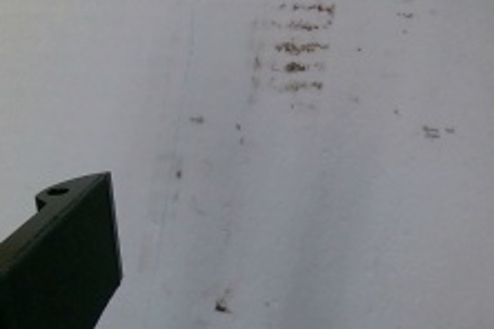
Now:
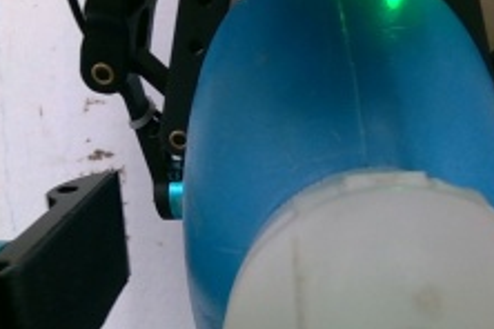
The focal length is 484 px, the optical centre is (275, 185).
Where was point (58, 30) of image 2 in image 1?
out of view
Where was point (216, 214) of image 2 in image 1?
moved
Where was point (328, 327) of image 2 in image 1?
out of view
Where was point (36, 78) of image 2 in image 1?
out of view
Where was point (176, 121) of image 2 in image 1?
moved
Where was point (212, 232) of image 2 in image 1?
moved
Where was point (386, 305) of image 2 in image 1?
out of view
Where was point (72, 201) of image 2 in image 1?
on the gripper
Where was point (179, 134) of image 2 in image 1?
moved
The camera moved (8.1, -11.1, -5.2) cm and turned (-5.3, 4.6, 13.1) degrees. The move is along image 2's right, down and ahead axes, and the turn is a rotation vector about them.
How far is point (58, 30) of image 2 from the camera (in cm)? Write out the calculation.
In image 1: out of view, so can't triangulate
Depth ≈ 30.3 cm
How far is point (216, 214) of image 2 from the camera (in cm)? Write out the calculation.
In image 1: it moved, so can't triangulate
Depth ≈ 7.4 cm
